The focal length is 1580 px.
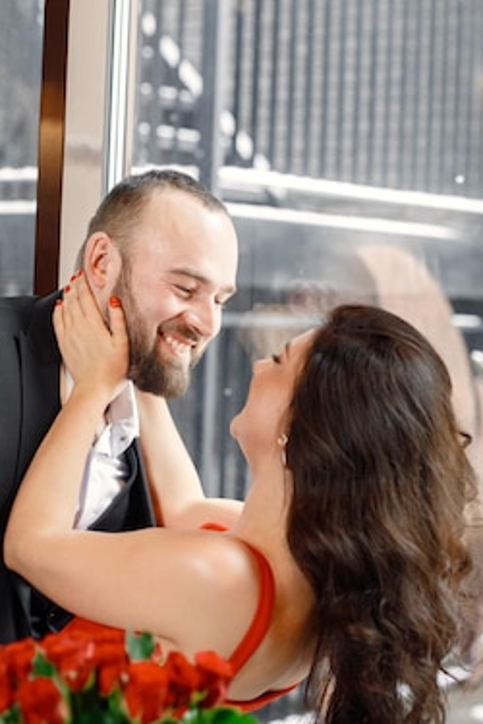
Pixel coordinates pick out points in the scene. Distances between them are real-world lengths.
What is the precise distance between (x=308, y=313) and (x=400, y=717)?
98 centimetres

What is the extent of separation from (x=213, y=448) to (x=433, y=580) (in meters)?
1.02

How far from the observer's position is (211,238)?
2328 millimetres

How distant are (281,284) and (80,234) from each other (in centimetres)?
44

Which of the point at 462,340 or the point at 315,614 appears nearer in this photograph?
the point at 315,614

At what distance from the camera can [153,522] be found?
96.6 inches

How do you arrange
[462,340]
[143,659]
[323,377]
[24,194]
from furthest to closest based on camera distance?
[24,194] > [462,340] > [323,377] > [143,659]

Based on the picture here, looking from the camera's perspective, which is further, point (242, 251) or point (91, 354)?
point (242, 251)

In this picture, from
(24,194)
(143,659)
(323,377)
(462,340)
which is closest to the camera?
(143,659)

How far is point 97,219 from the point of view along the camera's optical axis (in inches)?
94.9

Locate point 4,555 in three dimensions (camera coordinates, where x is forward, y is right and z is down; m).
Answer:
(2.17, -0.32, 0.26)

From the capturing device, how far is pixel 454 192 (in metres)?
2.62

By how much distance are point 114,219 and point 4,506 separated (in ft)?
1.51

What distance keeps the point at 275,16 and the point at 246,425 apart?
1.04 m

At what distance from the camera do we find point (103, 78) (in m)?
3.08

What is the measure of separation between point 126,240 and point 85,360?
0.62 ft

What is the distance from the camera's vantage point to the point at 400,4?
8.85 ft

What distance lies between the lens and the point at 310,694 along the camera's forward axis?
2.10 m

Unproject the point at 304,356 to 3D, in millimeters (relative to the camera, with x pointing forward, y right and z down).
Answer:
(2057, 81, -8)

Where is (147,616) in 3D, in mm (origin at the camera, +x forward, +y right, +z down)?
(1958, -115, 313)

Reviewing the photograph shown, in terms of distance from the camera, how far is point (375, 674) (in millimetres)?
1987

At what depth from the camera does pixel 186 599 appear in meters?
1.95

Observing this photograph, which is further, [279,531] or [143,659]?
[279,531]
